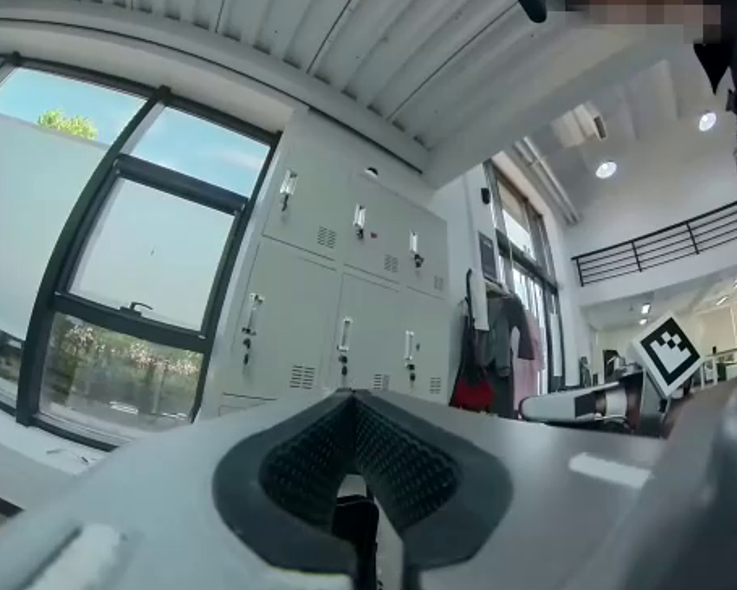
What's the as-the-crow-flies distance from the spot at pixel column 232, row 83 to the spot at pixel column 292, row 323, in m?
1.645 m
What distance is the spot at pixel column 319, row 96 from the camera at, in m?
1.373 m
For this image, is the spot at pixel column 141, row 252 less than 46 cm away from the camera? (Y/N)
N
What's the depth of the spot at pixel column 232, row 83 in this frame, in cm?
110.0 cm
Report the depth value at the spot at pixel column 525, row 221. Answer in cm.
475.5 cm
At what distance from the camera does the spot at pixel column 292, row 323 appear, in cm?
67.7 cm
